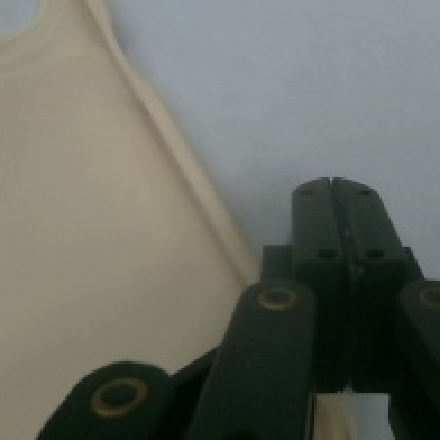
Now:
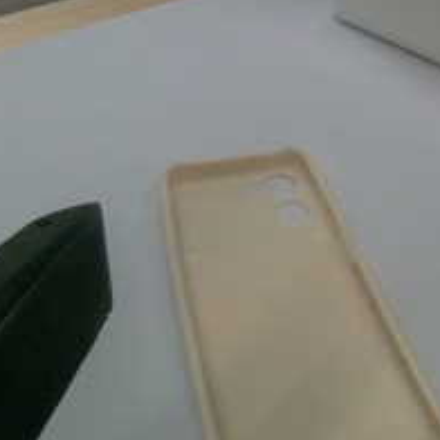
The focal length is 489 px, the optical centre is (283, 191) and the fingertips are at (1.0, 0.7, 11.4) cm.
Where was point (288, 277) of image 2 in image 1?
[6, 151]
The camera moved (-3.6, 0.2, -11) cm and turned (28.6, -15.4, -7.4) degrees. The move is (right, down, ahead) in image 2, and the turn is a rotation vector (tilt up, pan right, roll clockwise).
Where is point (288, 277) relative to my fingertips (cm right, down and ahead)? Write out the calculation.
Same point in image 1: (6, 151)
Lens distortion: small
Corrected for the turn = (6, 151) rotated by (-28.6, 15.4, 7.4) degrees = (140, 372)
Shift in x = 140 - 288 = -148 px
Pixels from centre = 140 - 283 = -143 px
Depth = (focal length · move right - pixels from centre · move ahead) / shift = (489 · (-3.6) - (-143) · (-11)) / (-148) = (-1760.4 - 1573) / (-148) = -3333.4 / (-148) = 22.5 cm
Right of the camera = (x - centre x) · depth / focal length = (288 - 283) · 22.5 / 489 = 0.2 cm
Down from the camera = (y - centre y) · depth / focal length = (277 - 191) · 22.5 / 489 = 4.0 cm
Offset = (right, down, depth) - fingertips = (0.2, 4.0, 22.5) - (1.0, 0.7, 11.4) = (-0.8, 3.3, 11.1) cm
If I closed now, would that point be between the fingertips? no
